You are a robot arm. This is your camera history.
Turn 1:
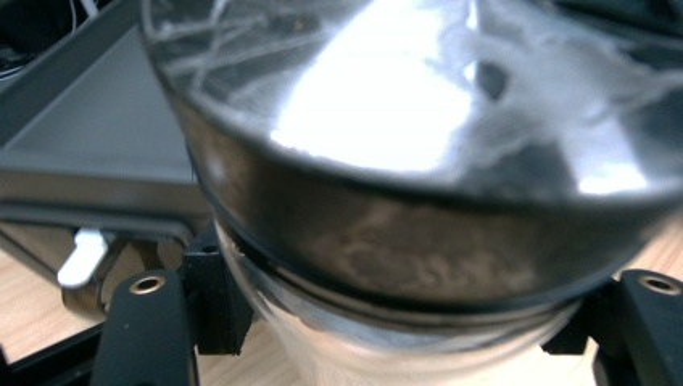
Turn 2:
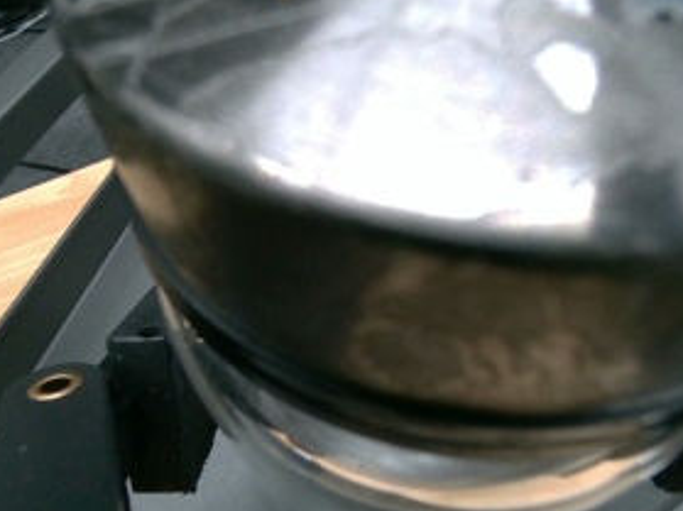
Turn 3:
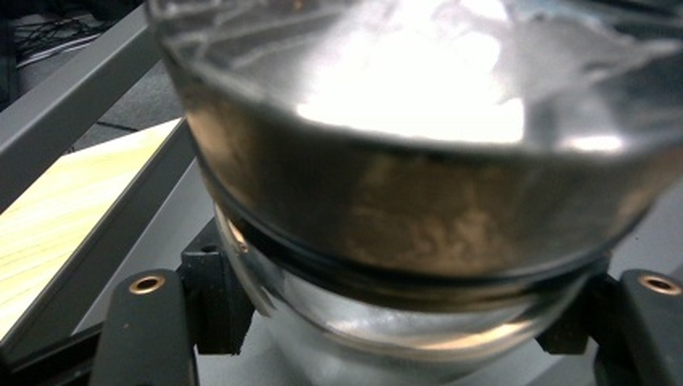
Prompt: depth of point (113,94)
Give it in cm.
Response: 10.9 centimeters

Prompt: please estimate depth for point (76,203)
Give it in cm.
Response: 29.7 centimeters

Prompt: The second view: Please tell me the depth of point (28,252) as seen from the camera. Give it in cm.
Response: 33.7 centimeters

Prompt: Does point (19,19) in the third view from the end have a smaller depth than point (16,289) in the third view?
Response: no

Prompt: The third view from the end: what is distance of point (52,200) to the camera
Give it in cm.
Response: 12.8 centimeters

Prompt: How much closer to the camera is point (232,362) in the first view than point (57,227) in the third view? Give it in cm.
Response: 8.8 centimeters

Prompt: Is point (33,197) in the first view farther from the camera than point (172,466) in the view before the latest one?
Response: yes

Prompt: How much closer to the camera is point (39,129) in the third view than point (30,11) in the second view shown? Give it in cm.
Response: 183.4 centimeters

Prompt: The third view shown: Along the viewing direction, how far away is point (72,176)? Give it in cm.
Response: 31.4 centimeters

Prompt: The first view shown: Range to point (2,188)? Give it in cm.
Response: 12.5 centimeters

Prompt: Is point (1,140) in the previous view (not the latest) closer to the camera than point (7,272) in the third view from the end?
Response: yes

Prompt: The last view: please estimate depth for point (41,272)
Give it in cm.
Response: 25.5 centimeters

